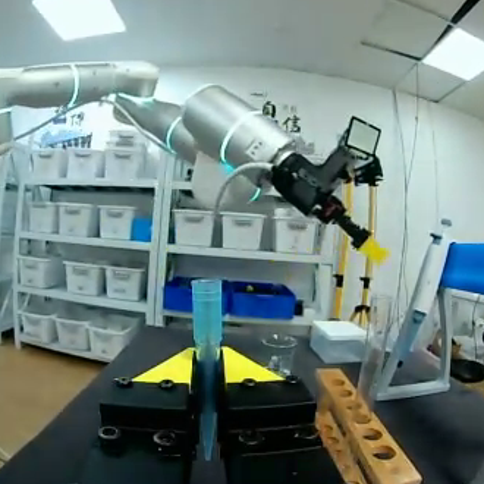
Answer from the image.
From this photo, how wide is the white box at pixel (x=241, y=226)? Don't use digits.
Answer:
twenty-five centimetres
